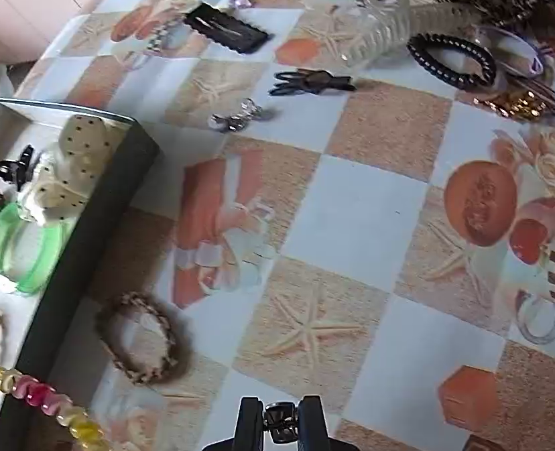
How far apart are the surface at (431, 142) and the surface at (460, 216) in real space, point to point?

around 5.0 cm

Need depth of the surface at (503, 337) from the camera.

around 17.8 cm

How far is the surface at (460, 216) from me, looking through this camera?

around 20.7 cm

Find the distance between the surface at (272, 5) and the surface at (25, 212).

around 24.8 cm

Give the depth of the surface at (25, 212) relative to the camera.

around 23.6 cm

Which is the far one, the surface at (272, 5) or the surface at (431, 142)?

the surface at (272, 5)

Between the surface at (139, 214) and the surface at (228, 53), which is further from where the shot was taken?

the surface at (228, 53)

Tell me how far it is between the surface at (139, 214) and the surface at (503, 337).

around 22.7 cm

